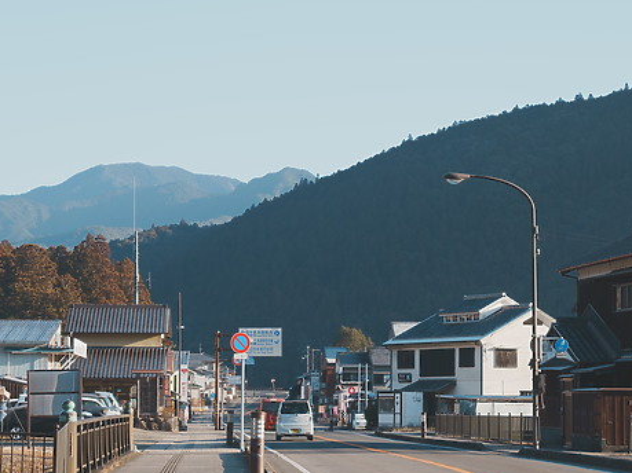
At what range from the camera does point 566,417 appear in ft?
115

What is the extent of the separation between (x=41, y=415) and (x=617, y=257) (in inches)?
825

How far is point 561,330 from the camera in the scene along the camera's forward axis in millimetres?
41231

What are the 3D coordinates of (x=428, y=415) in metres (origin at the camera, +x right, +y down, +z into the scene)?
(7.54, 12.01, 72.87)

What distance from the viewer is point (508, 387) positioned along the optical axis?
76279 mm

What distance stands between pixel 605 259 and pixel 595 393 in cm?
899

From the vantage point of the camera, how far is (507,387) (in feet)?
250

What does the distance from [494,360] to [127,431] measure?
47889mm

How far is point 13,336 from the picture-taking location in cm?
6652

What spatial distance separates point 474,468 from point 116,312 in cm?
5182

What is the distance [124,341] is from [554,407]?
40918 millimetres

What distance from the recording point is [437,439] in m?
47.4

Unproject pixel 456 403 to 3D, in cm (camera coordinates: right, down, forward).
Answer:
(955, 1139, 7411)

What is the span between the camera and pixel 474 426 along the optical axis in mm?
48999

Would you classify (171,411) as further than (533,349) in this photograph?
Yes

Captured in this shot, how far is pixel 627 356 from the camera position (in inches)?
1504

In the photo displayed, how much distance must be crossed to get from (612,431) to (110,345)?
153 ft

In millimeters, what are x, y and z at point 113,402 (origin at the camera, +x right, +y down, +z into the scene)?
(-9342, 7671, 50965)

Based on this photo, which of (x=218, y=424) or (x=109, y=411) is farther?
(x=218, y=424)

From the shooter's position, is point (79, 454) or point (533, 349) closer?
point (79, 454)

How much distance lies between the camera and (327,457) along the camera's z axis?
3121 cm

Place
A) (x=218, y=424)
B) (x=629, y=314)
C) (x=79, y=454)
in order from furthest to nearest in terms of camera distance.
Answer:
1. (x=218, y=424)
2. (x=629, y=314)
3. (x=79, y=454)

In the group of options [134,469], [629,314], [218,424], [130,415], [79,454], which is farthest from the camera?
[218,424]
